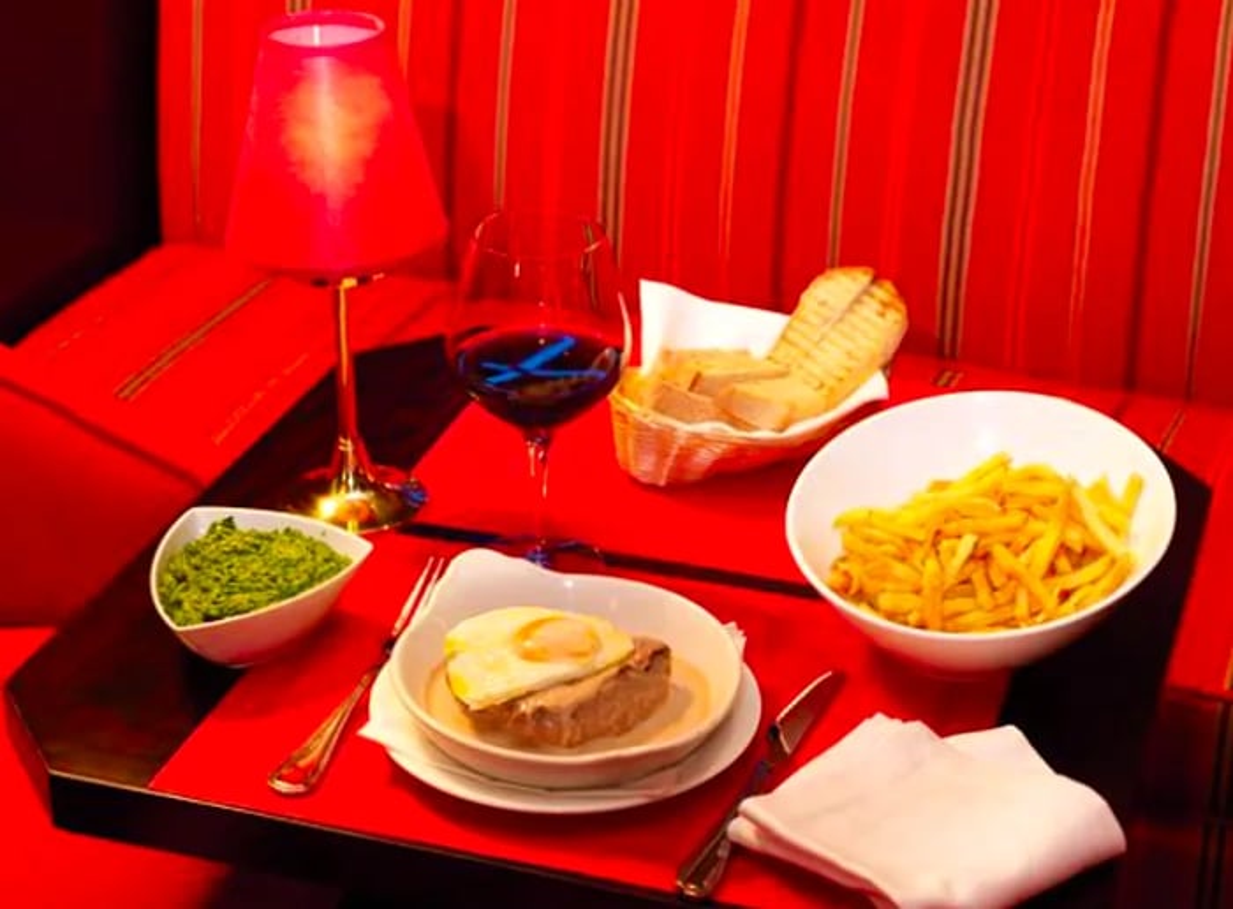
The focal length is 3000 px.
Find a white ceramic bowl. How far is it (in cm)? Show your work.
Location: (948, 455)
Endpoints: (786, 518), (1170, 483)
Size in the image = sqrt((1170 - 786)**2 + (518 - 483)**2) = 386 px
True size ~ 24.0 cm
Distance from the camera = focal length * true size / size in the image = 3000 * 24.0 / 386 = 186.5 cm
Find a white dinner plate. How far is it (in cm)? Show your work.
Location: (557, 800)
Endpoints: (360, 733), (740, 754)
Size in the image = sqrt((740 - 360)**2 + (754 - 733)**2) = 381 px
True size ~ 20.4 cm
Distance from the camera = focal length * true size / size in the image = 3000 * 20.4 / 381 = 160.6 cm
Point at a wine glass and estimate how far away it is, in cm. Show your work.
Location: (538, 332)
Endpoints: (538, 212), (541, 564)
Size in the image = sqrt((541 - 538)**2 + (564 - 212)**2) = 352 px
True size ~ 20.6 cm
Distance from the camera = focal length * true size / size in the image = 3000 * 20.6 / 352 = 175.6 cm
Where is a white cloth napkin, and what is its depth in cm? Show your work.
Location: (934, 816)
Endpoints: (740, 809), (1121, 830)
Size in the image = sqrt((1121 - 740)**2 + (830 - 809)**2) = 382 px
True size ~ 19.8 cm
Distance from the camera = focal length * true size / size in the image = 3000 * 19.8 / 382 = 155.5 cm
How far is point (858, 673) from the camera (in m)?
1.714
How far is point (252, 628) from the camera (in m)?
1.680
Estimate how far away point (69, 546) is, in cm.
214.4
